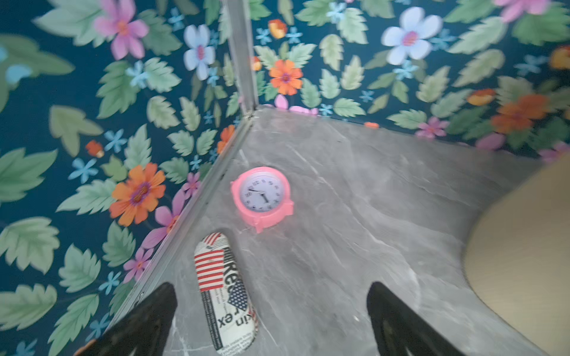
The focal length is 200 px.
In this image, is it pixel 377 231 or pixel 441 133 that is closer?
pixel 377 231

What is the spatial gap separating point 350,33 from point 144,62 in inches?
15.00

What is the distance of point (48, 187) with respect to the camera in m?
0.226

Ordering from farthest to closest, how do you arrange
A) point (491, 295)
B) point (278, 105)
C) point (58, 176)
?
point (278, 105) → point (491, 295) → point (58, 176)

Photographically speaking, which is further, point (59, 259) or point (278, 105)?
point (278, 105)

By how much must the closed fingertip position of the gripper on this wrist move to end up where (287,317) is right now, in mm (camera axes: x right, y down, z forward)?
(17, 139, 197)

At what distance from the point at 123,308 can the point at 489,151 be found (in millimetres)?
798

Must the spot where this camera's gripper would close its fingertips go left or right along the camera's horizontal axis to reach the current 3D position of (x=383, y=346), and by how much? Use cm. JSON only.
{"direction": "right", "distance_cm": 4.5}

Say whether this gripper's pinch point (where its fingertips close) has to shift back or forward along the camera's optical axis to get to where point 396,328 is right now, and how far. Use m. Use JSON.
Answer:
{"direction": "back", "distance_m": 0.021}

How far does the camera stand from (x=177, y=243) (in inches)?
14.56

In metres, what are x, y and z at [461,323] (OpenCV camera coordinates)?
(0.263, 0.190, 0.279)

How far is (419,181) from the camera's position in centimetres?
41.2

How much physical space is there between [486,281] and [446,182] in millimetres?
191

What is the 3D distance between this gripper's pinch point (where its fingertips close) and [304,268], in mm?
254

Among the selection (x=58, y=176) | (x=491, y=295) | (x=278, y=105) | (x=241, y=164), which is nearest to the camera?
(x=58, y=176)

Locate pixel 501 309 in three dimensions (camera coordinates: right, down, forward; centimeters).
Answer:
(31.2, 16.7, 27.3)

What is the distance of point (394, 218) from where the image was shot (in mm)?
370

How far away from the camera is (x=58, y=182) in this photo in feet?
0.768

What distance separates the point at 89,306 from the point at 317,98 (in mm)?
586

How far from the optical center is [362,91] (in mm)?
474

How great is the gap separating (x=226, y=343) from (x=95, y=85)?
34.8cm

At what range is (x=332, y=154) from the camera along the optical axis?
46.5 cm

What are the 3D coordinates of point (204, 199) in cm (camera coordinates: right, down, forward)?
(-14.8, 3.9, 41.7)

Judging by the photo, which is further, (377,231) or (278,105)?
(278,105)

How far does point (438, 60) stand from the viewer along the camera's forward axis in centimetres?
38.6

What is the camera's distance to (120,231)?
0.317 meters

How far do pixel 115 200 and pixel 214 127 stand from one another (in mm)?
258
